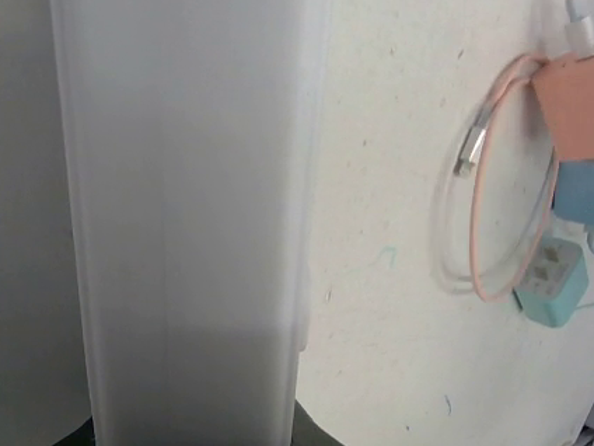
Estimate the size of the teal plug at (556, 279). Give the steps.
Actual span ≈ 5.4 cm
Edges: (534, 321), (575, 244)
Apparent span = √((575 − 534)² + (321 − 244)²) = 87 px
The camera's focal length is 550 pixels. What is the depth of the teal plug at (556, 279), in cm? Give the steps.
Depth = focal length × actual span / apparent span = 550 × 5.4 / 87 = 34.1 cm
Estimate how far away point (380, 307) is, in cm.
23.8
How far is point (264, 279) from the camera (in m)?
0.069
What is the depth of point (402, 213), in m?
0.223
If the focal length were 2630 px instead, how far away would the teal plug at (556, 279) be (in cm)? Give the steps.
Depth = focal length × actual span / apparent span = 2630 × 5.4 / 87 = 163.2 cm
